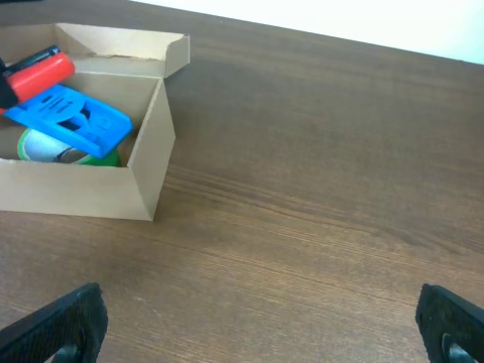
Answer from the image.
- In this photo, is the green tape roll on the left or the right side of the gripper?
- Left
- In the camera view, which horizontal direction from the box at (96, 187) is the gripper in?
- Right
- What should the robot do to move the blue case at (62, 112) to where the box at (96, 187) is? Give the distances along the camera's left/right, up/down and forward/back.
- Right by 1.6in, down by 3.0in and back by 0.4in
